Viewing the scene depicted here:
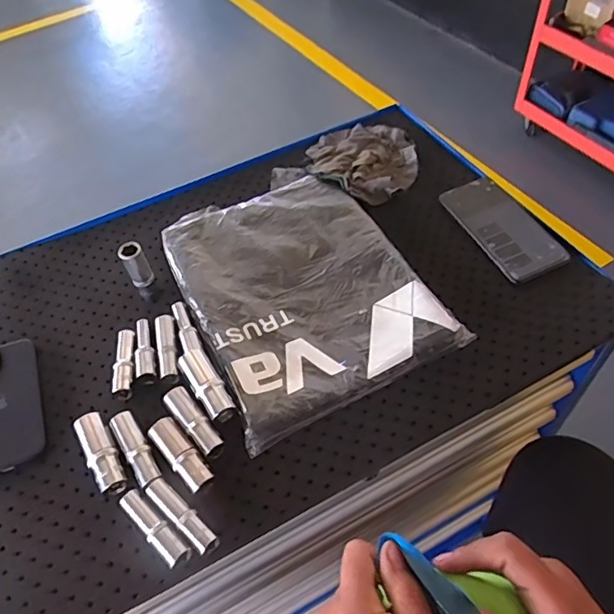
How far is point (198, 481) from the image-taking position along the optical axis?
46.6cm

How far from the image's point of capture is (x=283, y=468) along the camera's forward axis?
49.0 cm

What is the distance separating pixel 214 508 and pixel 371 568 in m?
0.183

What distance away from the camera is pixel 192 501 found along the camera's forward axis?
18.39 inches

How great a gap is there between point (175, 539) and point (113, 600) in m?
0.066

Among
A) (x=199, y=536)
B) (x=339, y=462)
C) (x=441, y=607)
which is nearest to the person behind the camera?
(x=441, y=607)

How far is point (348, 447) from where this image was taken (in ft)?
1.623

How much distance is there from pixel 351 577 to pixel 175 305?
14.42 inches

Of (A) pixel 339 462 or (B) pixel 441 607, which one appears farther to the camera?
(A) pixel 339 462

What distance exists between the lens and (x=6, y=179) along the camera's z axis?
96.51 inches

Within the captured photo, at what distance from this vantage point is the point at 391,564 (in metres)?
0.326

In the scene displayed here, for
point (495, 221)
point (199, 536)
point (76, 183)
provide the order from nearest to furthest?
point (199, 536)
point (495, 221)
point (76, 183)

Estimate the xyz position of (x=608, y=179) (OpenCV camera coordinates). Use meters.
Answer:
(1.153, -0.486, 2.025)

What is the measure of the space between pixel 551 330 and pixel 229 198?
0.435 metres

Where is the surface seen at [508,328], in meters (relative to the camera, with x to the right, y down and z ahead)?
(0.211, 0.023, 0.555)

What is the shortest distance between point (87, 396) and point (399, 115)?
1.922 feet

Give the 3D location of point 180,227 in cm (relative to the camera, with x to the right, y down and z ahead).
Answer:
(-16.0, -10.0, 67.1)

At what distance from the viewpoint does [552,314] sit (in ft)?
1.850

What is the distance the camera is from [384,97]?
2.518 meters

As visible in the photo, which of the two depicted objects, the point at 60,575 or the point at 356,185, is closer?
the point at 60,575

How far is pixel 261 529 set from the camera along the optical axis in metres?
0.457

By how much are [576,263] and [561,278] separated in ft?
0.076
